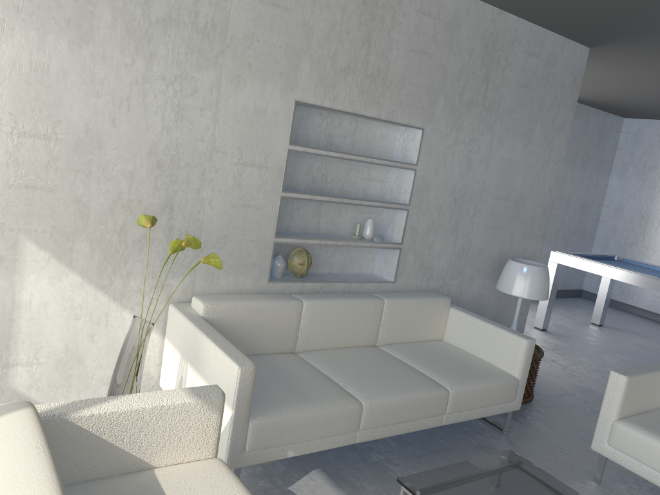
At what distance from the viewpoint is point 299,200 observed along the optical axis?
338 cm

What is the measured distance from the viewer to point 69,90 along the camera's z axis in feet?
7.79

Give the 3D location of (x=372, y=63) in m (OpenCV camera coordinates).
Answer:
(0.24, -1.03, 3.19)

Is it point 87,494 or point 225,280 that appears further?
point 225,280

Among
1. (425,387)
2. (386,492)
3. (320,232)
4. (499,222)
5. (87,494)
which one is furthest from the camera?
(499,222)

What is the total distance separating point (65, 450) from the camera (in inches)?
65.5

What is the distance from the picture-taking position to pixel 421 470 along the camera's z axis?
9.16 feet

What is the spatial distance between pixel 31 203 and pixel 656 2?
128 inches

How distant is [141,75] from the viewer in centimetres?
252

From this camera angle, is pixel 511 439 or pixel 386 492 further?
pixel 511 439

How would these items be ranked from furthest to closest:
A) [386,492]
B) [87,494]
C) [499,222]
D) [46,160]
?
[499,222] > [386,492] > [46,160] > [87,494]

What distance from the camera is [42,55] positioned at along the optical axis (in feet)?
7.52

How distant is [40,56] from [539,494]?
2.72 m

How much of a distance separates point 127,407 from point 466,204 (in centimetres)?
275

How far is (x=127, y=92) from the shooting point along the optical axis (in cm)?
251

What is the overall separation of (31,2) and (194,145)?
86 centimetres

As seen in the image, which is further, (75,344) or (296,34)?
(296,34)

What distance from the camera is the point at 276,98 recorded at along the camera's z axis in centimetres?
291

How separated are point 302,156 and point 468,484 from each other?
76.1 inches

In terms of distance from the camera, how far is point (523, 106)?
398 cm

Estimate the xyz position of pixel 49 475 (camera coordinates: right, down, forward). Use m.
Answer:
(-0.62, 0.50, 1.26)

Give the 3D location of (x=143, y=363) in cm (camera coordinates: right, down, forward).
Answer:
(-76, 48, 234)

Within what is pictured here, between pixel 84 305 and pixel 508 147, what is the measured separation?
115 inches
